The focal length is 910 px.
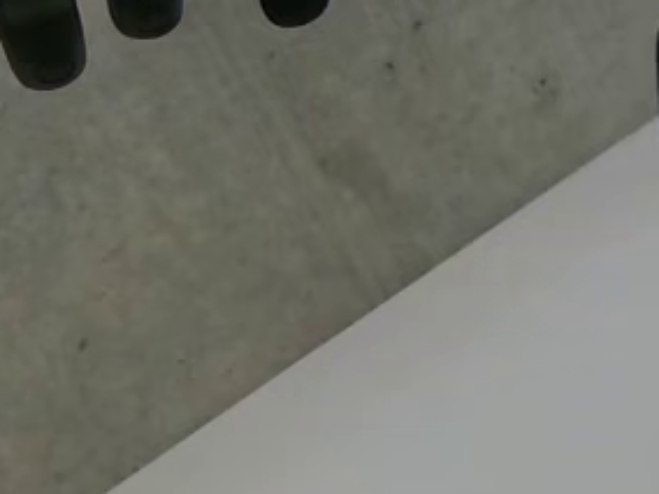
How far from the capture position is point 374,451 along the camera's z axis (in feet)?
1.650

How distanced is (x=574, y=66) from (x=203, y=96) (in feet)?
1.033

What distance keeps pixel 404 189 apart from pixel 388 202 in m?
0.018

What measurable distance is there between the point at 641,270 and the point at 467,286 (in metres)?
0.149

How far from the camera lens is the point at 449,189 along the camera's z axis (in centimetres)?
74.3

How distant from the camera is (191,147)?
2.211 ft

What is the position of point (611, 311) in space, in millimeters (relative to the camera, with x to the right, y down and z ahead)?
(157, 37, 508)

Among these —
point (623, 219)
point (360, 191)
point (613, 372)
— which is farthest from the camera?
point (360, 191)

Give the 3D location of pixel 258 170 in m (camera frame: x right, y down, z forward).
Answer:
(-0.052, -0.055, 0.691)

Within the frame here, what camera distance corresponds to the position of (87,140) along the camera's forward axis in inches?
25.57

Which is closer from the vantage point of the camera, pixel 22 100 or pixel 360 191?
pixel 22 100

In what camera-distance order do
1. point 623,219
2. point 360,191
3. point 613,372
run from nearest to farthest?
point 613,372 → point 623,219 → point 360,191

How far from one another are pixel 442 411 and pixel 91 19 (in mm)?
363

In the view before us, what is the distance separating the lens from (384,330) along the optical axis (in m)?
0.665

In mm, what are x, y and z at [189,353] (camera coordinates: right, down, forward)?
(-104, 80, 674)

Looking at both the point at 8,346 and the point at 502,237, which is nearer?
the point at 8,346

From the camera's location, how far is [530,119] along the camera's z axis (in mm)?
767

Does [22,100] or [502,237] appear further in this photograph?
[502,237]

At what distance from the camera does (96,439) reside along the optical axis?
2.137 feet

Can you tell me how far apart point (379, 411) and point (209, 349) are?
0.591 ft

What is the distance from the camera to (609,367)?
1.481 ft

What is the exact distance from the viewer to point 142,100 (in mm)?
662

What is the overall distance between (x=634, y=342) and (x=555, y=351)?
4.7cm
